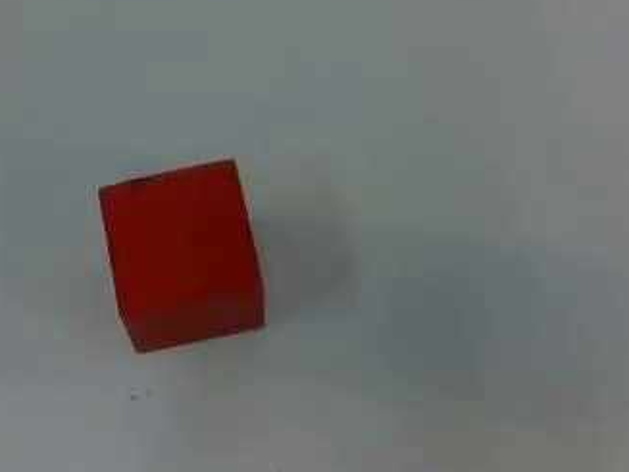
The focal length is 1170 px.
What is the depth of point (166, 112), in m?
0.472
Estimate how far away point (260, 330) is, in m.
0.439
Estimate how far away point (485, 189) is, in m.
0.456
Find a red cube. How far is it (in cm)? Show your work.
Pixel: (185, 264)
Edges: (165, 174), (200, 340)
Size in pixels = √((200 − 165)² + (340 − 174)²) = 170 px
True size ≈ 6.3 cm
Depth = focal length × true size ÷ size in pixels = 1170 × 6.3 ÷ 170 = 43.4 cm
